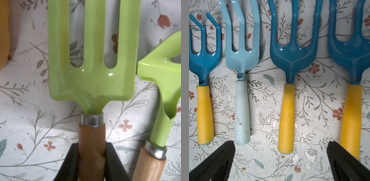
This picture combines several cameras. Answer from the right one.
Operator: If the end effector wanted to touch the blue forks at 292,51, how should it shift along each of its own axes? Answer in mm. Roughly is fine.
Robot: 15 mm right / 65 mm up / 100 mm forward.
